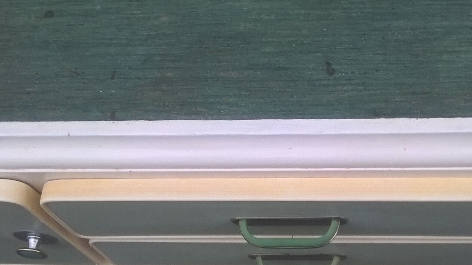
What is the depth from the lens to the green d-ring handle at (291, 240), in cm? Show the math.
Edge pixels: (237, 221), (344, 221)
Real size across the line of sight ≈ 10.1 cm
Size in the image = 344 - 237 = 107 px
Focal length ≈ 620 px
Distance from the camera = focal length · real size / size in the image = 620 · 10.1 / 107 = 58.5 cm
